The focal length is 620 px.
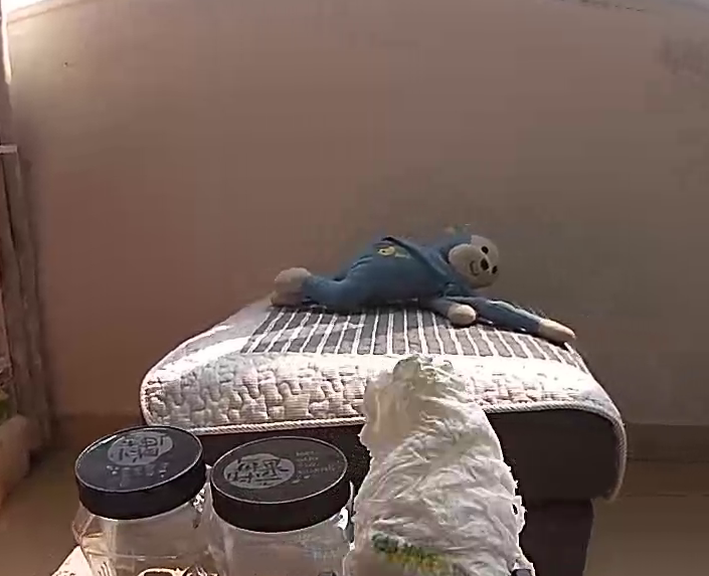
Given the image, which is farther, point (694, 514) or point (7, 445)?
point (7, 445)

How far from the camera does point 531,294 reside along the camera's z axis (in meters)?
1.245

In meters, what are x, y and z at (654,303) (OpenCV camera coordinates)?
(0.631, 0.009, 1.219)

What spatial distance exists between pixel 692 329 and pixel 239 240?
98.3 cm

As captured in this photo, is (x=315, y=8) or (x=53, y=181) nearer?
(x=315, y=8)

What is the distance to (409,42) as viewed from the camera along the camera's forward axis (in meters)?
1.181

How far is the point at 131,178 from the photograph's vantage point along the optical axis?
1266mm

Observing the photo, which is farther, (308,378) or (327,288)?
(327,288)

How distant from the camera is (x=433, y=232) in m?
1.240

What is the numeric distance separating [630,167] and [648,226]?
13.1cm

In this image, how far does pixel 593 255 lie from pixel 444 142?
0.382m

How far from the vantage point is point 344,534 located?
36.5 centimetres

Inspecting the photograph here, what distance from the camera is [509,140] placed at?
3.922 ft

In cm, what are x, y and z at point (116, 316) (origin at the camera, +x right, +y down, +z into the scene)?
(-53.0, 4.1, 131.9)

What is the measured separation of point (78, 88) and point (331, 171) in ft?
1.991

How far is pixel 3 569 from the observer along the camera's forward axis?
0.890 m

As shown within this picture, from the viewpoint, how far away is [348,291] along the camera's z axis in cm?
95.4

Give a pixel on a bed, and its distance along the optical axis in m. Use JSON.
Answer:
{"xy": [302, 388], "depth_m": 0.676}

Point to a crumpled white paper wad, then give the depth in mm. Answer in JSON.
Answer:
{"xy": [436, 540], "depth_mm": 96}
